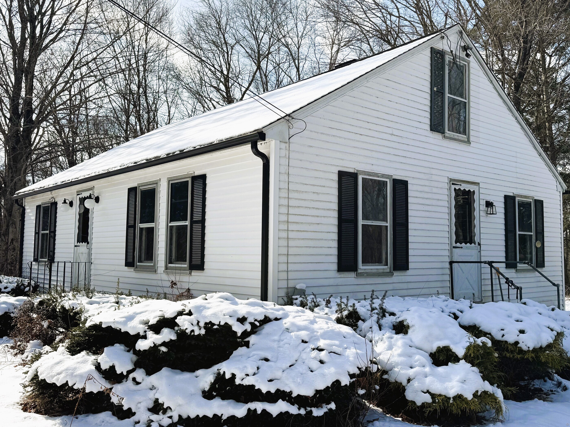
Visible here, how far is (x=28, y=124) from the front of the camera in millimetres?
18333

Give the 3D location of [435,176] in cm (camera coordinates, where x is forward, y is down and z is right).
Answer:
(946, -70, 283)

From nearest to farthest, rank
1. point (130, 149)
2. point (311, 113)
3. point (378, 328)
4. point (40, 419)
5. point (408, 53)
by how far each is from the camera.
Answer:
point (40, 419) → point (378, 328) → point (311, 113) → point (408, 53) → point (130, 149)

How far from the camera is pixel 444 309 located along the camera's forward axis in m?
6.09

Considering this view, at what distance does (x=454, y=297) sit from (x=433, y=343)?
4725mm

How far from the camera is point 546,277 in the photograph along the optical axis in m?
9.73

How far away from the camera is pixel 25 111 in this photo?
1810cm

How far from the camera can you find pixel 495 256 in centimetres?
1041

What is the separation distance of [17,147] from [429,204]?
14.9 metres

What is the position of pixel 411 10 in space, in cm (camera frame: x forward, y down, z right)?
(2028, -821, 508)

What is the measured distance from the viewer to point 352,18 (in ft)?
68.9

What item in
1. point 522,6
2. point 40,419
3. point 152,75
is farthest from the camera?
point 152,75

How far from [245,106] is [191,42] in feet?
55.2

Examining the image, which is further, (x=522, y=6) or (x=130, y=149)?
(x=522, y=6)

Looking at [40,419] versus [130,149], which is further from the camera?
[130,149]

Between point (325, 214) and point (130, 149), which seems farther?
point (130, 149)

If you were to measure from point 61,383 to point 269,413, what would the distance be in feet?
6.03

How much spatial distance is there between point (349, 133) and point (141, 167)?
3.87 metres

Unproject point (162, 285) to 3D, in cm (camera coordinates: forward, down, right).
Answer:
(906, 130, -221)

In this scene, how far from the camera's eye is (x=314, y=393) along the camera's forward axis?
13.0 ft

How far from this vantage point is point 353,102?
819 centimetres

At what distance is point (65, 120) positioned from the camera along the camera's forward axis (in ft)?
69.5

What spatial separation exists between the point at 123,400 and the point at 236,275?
3.50 m
